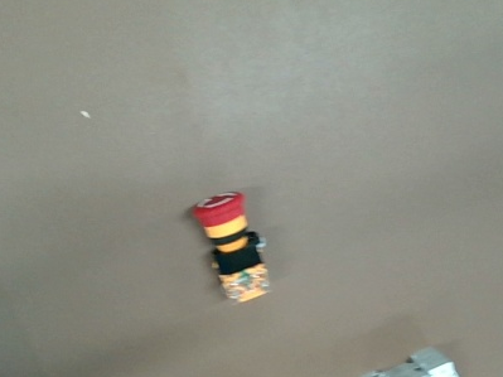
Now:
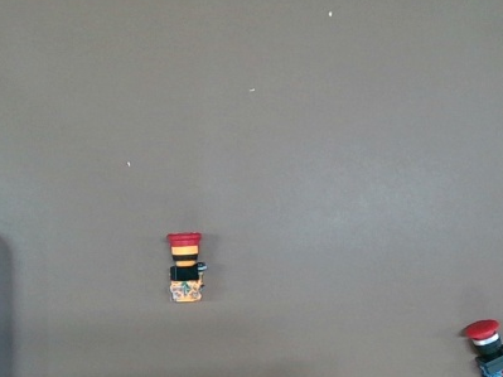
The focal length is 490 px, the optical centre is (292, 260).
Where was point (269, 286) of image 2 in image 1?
[348, 235]
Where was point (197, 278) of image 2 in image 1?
[259, 260]
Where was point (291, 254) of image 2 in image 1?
[367, 181]
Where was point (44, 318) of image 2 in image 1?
out of view
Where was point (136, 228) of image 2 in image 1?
[135, 213]
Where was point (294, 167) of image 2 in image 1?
[341, 51]
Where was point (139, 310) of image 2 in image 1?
[180, 326]
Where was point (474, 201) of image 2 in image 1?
out of view
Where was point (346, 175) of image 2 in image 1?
[415, 46]
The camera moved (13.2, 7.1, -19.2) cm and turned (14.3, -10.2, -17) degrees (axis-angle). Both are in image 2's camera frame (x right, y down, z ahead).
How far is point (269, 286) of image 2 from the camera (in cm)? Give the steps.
In image 1: (348, 235)
Lens distortion: small
Corrected for the turn = (348, 235) rotated by (-14.3, 10.2, 17) degrees = (427, 391)
Shift in x = 427 - 269 = 158 px
Pixels from centre = 427 - 292 = 135 px
Depth = (focal length · move right - pixels from centre · move ahead) / shift = (490 · 13.2 - 135 · (-19.2)) / 158 = (6468 - (-2592)) / 158 = 9060 / 158 = 57.3 cm
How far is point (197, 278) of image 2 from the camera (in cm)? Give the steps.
In image 1: (259, 260)
Lens distortion: small
Corrected for the turn = (259, 260) rotated by (-14.3, 10.2, 17) degrees = (329, 387)
Shift in x = 329 - 197 = 132 px
Pixels from centre = 329 - 292 = 37 px
Depth = (focal length · move right - pixels from centre · move ahead) / shift = (490 · 13.2 - 37 · (-19.2)) / 132 = (6468 - (-710.4)) / 132 = 7178.4 / 132 = 54.4 cm
